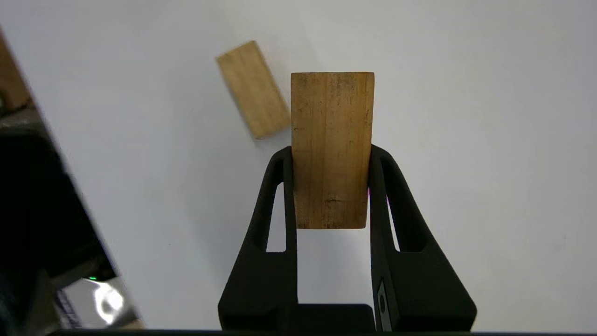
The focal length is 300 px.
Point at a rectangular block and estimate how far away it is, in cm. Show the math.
Location: (332, 149)
Edges: (332, 72), (332, 228)
Size in pixels = 228 - 72 = 156 px
Actual size ≈ 6.6 cm
Distance from the camera = focal length * actual size / size in pixels = 300 * 6.6 / 156 = 12.7 cm
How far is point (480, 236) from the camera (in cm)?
26.4
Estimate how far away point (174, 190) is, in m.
0.252
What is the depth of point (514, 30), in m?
0.257
